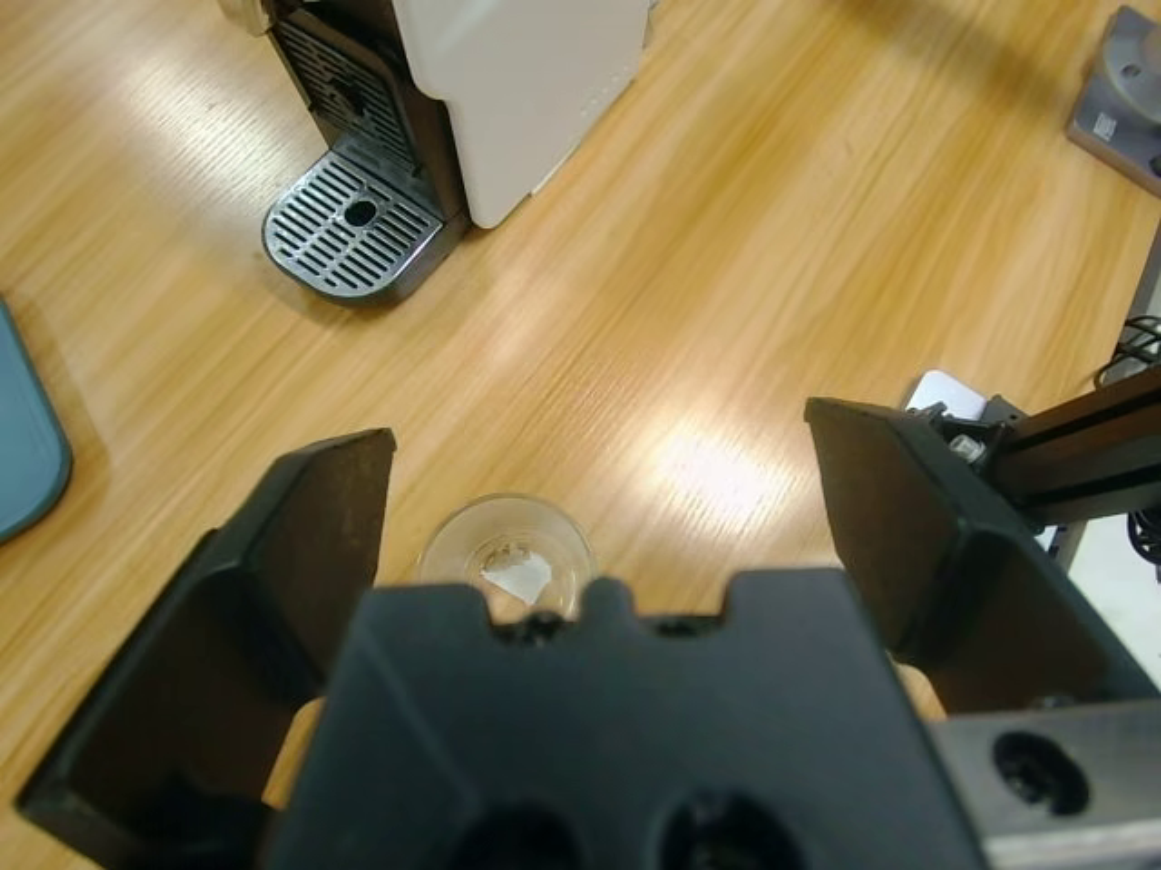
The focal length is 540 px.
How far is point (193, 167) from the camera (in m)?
0.332
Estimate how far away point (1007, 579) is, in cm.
7.1
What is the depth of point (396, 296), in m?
0.309
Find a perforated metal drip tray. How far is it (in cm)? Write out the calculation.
Location: (345, 234)
Opposite edges: (284, 194), (403, 270)
Size in the image = √((403 - 284)² + (270 - 194)²) = 141 px
Real size ≈ 8.3 cm
Depth = focal length × real size / size in the image = 540 × 8.3 / 141 = 31.8 cm
